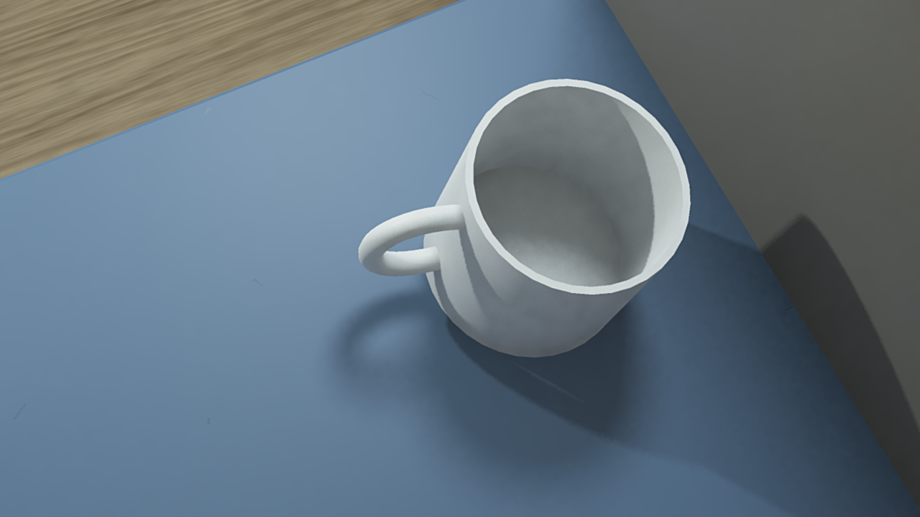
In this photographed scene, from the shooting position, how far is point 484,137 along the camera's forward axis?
598 mm

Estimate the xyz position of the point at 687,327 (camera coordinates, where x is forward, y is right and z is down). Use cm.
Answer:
(65.2, 9.9, 3.0)

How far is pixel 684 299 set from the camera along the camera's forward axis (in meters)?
0.657

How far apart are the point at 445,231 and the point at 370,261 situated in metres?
0.035

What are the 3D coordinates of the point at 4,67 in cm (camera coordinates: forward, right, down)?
(138.3, -42.2, -17.7)

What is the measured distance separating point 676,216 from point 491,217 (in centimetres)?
9.4

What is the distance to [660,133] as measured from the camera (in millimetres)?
589

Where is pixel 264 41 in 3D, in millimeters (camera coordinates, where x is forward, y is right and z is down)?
(1452, -191, -212)

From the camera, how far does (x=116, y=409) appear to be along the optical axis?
585 mm

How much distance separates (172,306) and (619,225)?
0.194 metres

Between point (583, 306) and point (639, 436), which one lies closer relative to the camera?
point (583, 306)

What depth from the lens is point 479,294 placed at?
592 millimetres

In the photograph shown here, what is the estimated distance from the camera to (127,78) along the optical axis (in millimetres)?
1406

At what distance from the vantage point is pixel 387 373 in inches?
24.19

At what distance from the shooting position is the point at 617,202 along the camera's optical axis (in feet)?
2.112

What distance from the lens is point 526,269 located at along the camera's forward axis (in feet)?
1.822

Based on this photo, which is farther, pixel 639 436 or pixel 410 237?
pixel 639 436

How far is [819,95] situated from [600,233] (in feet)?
0.381

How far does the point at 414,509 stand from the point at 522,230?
131 millimetres

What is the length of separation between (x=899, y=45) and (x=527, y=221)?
0.593 ft
